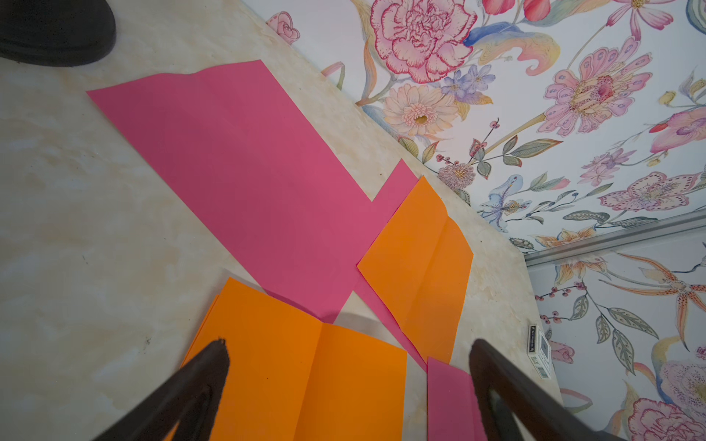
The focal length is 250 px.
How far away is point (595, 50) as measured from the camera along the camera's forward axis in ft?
1.18

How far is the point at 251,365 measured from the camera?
208mm

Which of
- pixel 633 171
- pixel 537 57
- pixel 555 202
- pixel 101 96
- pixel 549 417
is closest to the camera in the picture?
pixel 549 417

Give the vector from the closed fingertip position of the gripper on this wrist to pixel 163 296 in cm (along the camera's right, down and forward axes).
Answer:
(-14.5, 0.9, 9.7)

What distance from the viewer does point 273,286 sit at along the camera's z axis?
0.816ft

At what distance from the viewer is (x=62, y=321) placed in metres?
0.16

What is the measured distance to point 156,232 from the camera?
20.4 centimetres

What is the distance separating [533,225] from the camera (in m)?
0.70

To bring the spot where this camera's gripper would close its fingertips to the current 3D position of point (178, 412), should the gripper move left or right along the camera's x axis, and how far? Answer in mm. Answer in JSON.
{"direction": "left", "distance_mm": 48}

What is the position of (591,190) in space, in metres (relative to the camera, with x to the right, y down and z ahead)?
(0.563, -0.054, 0.574)

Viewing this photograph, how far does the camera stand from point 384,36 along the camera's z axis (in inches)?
15.01

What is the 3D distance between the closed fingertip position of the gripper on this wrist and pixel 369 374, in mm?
199

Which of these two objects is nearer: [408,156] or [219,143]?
[219,143]

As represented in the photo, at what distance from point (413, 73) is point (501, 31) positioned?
0.429ft

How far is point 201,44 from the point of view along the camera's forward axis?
0.30 m

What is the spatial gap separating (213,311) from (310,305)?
9.6cm

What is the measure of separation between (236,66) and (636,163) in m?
0.76

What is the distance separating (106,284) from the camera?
0.17 m

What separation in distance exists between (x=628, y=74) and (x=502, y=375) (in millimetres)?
547

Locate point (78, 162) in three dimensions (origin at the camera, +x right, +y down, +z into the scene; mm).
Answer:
(-208, -38, 189)

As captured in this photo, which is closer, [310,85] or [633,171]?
[310,85]

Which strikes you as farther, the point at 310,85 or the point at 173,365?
the point at 310,85

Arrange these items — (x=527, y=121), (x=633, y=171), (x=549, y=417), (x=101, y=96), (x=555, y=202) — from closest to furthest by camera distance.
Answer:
(x=549, y=417)
(x=101, y=96)
(x=527, y=121)
(x=633, y=171)
(x=555, y=202)

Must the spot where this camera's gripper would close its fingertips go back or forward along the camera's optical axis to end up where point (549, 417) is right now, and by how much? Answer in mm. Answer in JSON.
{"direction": "back", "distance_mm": 35}

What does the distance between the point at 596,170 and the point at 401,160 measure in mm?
422

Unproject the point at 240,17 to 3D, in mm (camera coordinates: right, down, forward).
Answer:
(-158, -268, 356)

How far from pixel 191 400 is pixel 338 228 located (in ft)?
0.86
